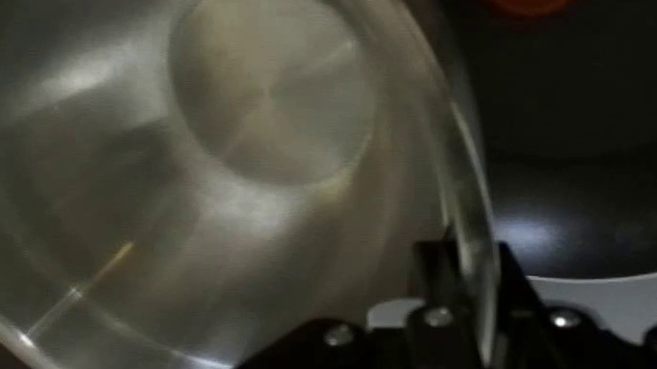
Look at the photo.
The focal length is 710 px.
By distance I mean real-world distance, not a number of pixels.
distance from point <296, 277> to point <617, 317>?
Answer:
0.239 m
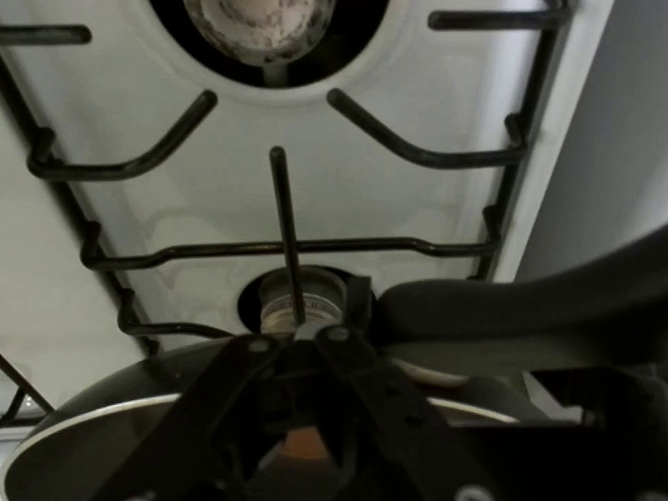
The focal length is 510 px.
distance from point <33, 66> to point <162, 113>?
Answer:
0.053 m
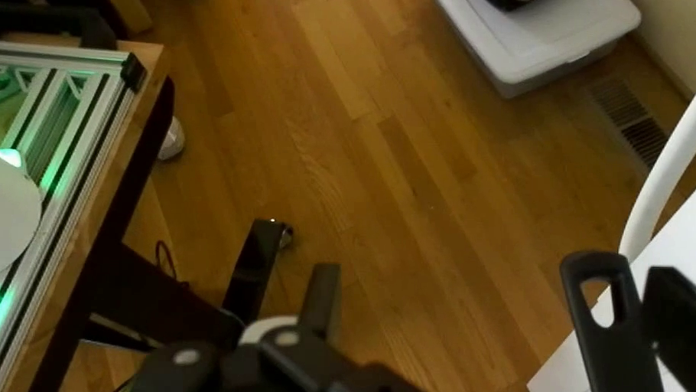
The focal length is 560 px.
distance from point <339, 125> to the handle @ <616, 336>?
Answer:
1.440 m
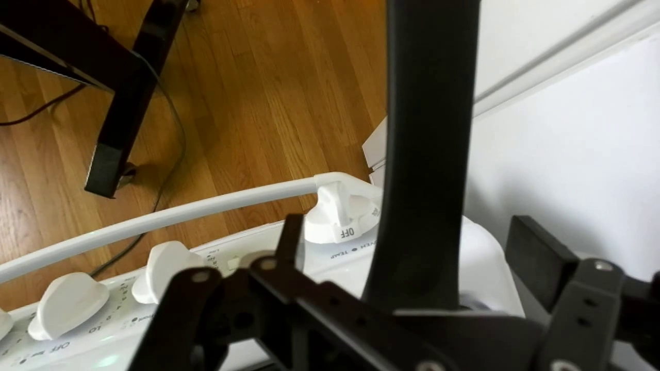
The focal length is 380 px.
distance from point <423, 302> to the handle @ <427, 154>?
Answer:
0.061 m
